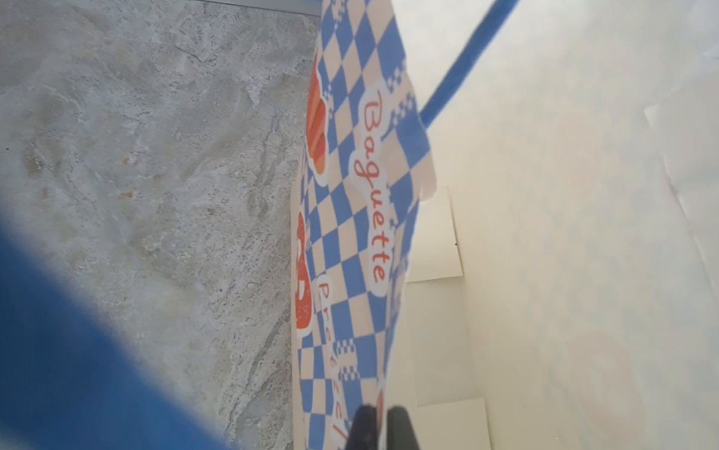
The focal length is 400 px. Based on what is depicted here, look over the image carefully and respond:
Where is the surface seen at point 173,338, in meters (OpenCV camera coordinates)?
(-0.138, 0.078, 0.316)

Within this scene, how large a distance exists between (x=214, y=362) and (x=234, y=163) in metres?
0.156

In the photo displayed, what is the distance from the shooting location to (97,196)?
33.2cm

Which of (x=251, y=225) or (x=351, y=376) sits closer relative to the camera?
(x=351, y=376)

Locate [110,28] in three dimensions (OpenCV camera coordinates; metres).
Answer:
(-0.228, -0.171, 0.374)

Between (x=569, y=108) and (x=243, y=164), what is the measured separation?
0.269 meters

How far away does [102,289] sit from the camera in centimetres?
31.5

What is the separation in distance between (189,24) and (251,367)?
306 millimetres

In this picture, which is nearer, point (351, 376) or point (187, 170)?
point (351, 376)

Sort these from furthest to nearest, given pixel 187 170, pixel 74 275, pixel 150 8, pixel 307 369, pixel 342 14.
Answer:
pixel 150 8, pixel 187 170, pixel 74 275, pixel 307 369, pixel 342 14

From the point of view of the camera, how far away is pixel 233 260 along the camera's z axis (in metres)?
0.340

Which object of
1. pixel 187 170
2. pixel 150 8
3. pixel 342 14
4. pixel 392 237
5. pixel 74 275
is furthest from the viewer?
pixel 150 8

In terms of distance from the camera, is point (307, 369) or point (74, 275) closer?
point (307, 369)

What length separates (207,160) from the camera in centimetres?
36.0

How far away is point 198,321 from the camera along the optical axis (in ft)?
1.058

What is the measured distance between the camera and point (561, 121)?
0.720 feet

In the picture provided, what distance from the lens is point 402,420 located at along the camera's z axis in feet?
0.295

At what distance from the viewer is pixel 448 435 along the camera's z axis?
323 mm

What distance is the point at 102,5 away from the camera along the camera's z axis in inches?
14.92

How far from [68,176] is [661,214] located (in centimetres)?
40.6

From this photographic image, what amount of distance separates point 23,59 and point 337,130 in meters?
0.372

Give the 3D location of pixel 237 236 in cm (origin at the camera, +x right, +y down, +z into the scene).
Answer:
(-10.1, 0.8, 34.7)

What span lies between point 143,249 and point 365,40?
11.33 inches
